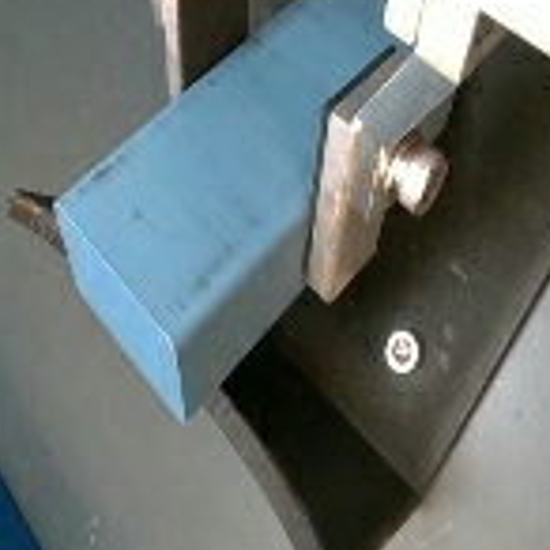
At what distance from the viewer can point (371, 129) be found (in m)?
0.113

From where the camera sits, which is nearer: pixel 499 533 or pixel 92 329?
pixel 499 533

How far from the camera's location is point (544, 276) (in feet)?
0.543

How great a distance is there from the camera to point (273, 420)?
0.516 feet

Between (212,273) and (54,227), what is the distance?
69mm

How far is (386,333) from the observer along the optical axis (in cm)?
18.4

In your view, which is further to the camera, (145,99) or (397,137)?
(145,99)

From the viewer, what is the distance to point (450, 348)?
6.91 inches

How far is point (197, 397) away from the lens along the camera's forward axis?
0.428 feet

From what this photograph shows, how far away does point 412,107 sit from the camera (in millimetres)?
116

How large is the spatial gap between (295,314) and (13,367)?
155 millimetres

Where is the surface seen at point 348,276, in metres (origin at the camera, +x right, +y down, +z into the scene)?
(0.017, 0.000, 0.142)

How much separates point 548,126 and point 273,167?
0.070m

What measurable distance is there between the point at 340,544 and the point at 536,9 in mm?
92

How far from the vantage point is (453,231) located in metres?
0.177

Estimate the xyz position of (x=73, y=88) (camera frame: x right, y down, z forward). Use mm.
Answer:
(-90, -63, 260)

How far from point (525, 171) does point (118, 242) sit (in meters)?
0.109

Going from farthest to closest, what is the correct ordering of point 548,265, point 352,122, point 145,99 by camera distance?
1. point 145,99
2. point 548,265
3. point 352,122

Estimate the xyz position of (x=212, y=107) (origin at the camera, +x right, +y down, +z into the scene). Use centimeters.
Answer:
(-1.6, -3.1, 14.6)

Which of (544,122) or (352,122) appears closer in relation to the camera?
(352,122)

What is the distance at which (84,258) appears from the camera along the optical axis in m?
0.134

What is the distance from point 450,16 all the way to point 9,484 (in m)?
0.256

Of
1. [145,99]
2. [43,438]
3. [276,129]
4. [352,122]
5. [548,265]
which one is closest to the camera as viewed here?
[352,122]
